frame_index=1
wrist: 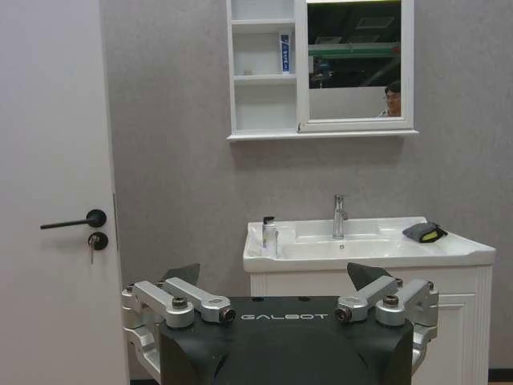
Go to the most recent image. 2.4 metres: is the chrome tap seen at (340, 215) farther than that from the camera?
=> no
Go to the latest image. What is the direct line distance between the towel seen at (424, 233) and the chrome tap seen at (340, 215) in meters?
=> 0.33
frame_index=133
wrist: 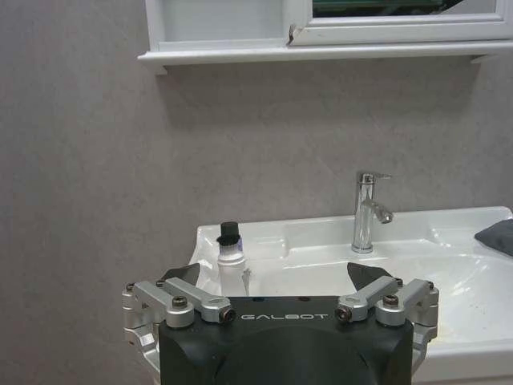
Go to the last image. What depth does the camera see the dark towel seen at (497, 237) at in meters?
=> 0.70
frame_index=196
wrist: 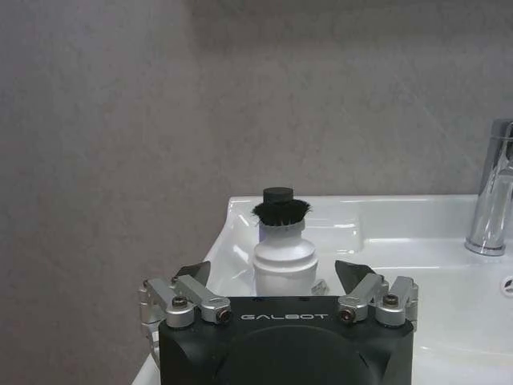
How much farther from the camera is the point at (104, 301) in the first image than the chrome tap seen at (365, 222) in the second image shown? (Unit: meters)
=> 0.19
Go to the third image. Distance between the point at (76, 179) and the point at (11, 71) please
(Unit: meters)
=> 0.20
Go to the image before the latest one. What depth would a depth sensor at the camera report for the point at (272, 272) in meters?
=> 0.67
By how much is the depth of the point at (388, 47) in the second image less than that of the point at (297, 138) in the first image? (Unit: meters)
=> 0.77
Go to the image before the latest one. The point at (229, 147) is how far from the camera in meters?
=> 0.76
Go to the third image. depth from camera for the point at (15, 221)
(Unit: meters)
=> 0.59
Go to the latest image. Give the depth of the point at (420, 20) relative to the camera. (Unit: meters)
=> 0.46
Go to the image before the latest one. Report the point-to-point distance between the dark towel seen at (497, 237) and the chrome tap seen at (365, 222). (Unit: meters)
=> 0.29
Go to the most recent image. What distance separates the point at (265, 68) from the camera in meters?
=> 0.50
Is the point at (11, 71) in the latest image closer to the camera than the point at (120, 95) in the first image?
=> yes
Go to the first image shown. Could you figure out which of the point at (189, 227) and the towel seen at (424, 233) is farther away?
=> point at (189, 227)
